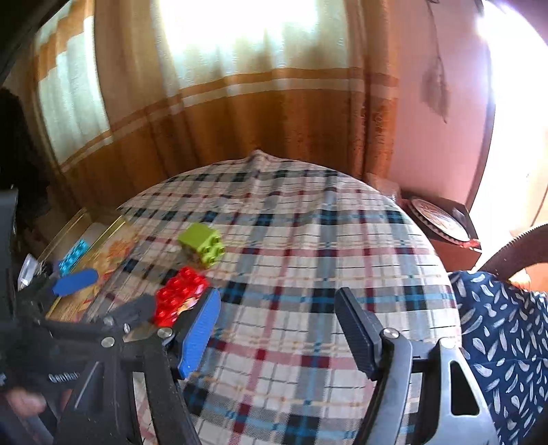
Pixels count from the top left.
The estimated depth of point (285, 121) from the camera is 520 mm.
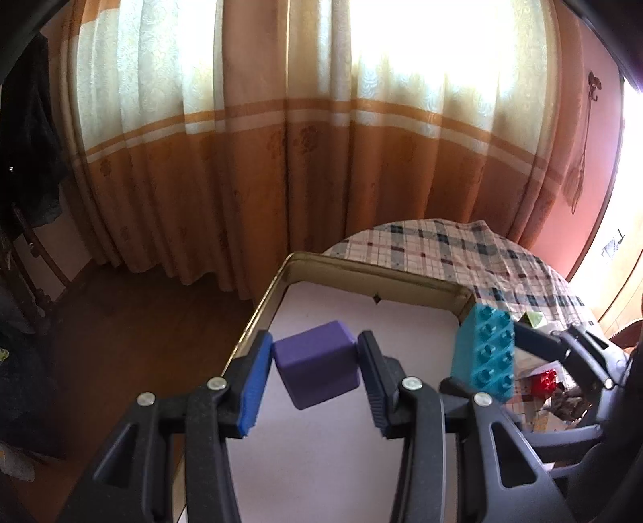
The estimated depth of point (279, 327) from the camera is 228 mm.
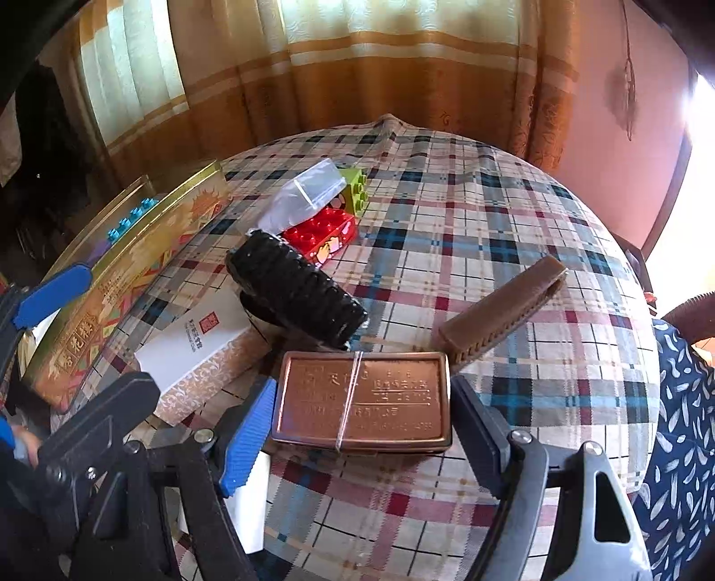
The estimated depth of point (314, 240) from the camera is 169 mm.
